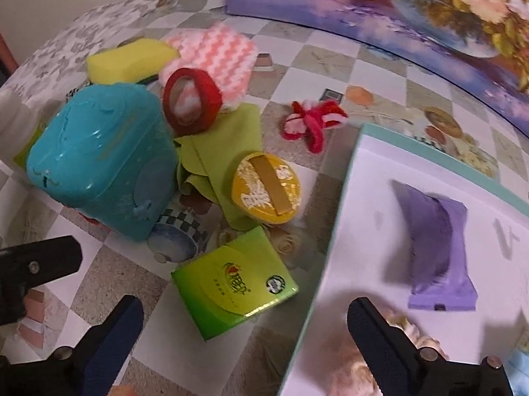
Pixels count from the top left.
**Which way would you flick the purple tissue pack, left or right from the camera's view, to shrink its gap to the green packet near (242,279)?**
left

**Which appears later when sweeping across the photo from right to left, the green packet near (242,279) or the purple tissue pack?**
the green packet

